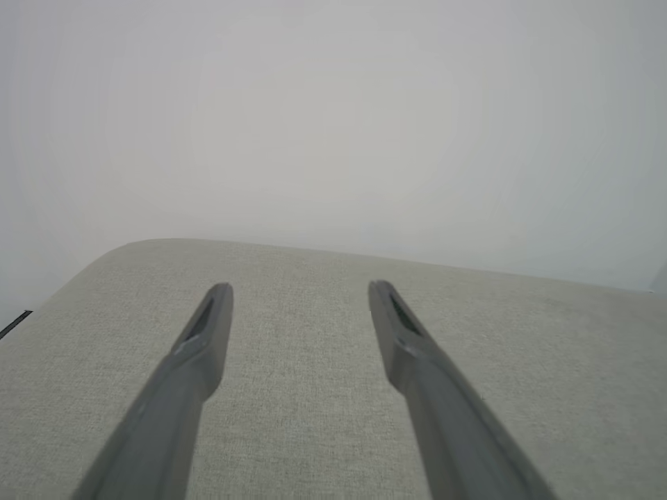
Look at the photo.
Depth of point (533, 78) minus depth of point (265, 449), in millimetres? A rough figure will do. 317 mm
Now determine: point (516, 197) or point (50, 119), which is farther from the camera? Point (516, 197)
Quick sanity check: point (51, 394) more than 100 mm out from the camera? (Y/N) Y
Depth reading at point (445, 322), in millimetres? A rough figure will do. 343 mm
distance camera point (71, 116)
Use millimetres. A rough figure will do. 498 mm
